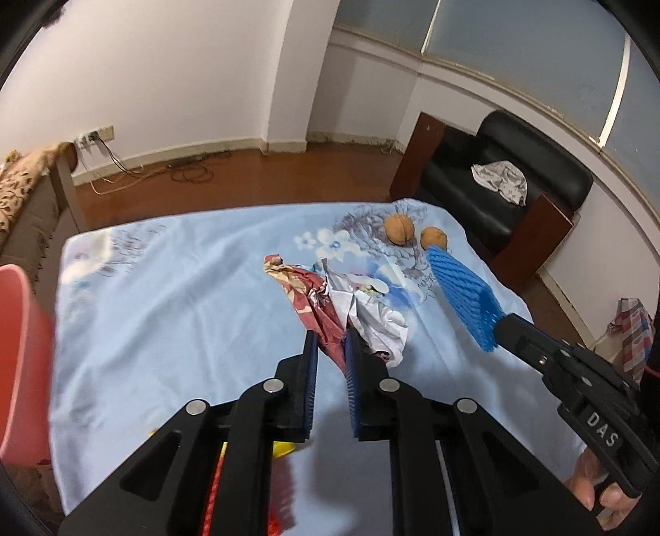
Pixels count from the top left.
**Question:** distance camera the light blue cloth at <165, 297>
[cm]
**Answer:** 18.4

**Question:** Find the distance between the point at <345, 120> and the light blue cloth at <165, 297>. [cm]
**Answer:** 202.5

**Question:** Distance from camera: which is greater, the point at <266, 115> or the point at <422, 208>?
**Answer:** point at <266, 115>

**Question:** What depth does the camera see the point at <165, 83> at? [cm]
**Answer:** 88.4

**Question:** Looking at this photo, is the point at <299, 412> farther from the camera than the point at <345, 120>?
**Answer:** No.

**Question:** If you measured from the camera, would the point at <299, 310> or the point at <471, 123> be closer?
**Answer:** point at <299, 310>

